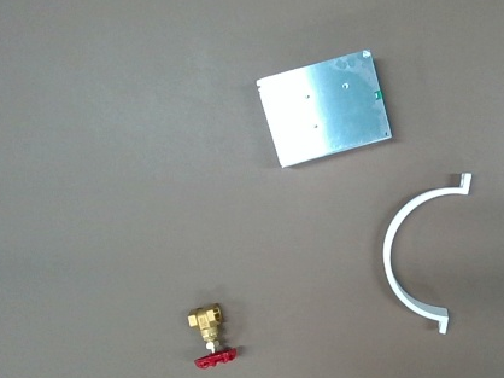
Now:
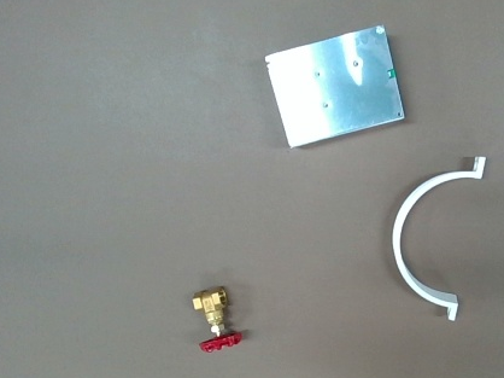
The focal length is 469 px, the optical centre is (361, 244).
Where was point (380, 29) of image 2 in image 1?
[366, 53]
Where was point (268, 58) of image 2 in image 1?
[259, 82]
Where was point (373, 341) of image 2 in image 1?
[366, 355]
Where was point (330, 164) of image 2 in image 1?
[321, 183]
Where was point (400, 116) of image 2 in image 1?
[388, 135]
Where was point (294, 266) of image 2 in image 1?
[287, 282]
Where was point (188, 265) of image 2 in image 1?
[184, 282]
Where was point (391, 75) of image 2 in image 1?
[378, 96]
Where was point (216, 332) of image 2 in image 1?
[211, 349]
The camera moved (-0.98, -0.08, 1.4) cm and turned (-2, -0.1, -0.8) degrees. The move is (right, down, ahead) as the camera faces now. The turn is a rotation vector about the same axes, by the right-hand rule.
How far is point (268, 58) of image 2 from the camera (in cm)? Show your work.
Match in image 1: (259, 82)
Lens distortion: small
Corrected for the turn = (259, 82) rotated by (2, 0.1, 0.8) degrees = (261, 62)
Shift in x = 261 − 268 = -7 px, too small to triangulate
Depth by eye ≈ 49.3 cm
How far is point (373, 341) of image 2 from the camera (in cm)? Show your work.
Match in image 1: (366, 355)
Lens distortion: small
Corrected for the turn = (366, 355) rotated by (2, 0.1, 0.8) degrees = (365, 338)
Shift in x = 365 − 373 = -8 px, too small to triangulate
Depth by eye ≈ 60.7 cm
